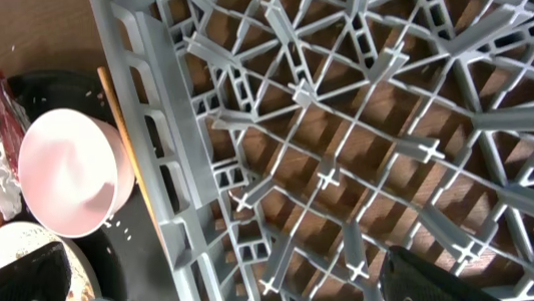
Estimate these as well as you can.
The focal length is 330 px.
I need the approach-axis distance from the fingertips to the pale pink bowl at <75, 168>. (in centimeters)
23.3 centimeters more.
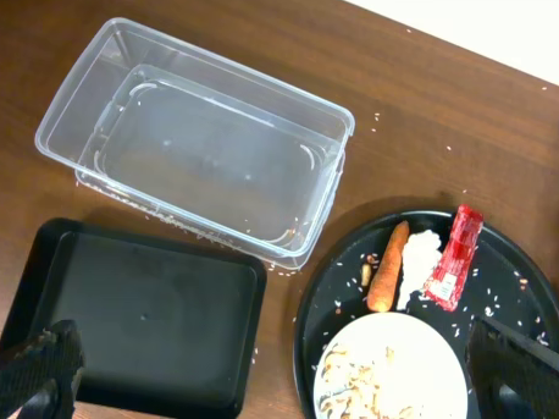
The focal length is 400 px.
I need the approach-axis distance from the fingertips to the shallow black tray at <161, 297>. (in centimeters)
30.8 centimeters more.
